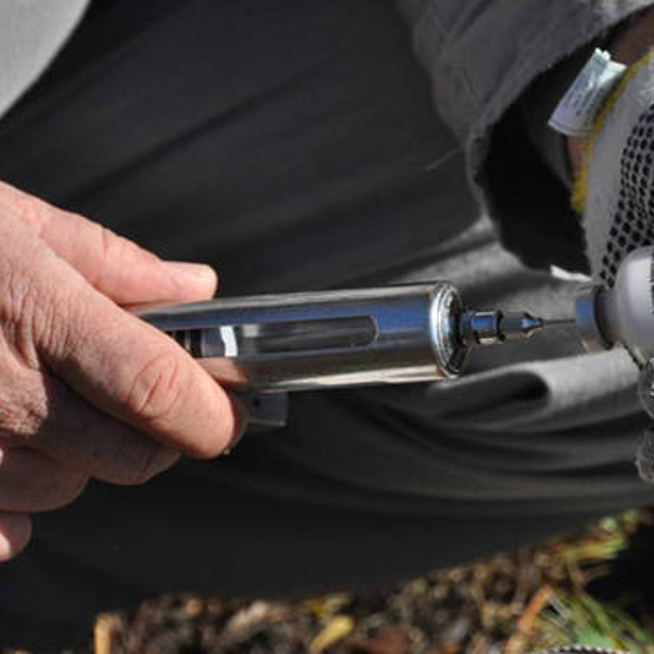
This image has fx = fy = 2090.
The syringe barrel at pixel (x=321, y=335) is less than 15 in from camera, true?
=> no
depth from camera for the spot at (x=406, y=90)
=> 33.8 in
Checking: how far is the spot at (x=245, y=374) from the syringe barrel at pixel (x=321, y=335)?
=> 1.6 in
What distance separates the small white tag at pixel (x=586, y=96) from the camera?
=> 29.6 in
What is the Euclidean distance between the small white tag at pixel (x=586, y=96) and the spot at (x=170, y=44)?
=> 7.7 in
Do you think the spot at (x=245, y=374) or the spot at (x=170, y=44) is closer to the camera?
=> the spot at (x=245, y=374)
